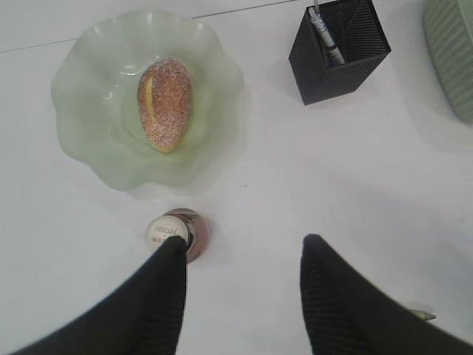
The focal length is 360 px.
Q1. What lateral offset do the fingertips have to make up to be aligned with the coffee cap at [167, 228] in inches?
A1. left: 2.3 inches

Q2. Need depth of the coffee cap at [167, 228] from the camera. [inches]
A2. 11.1 inches

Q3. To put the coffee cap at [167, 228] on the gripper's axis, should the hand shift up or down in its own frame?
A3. down

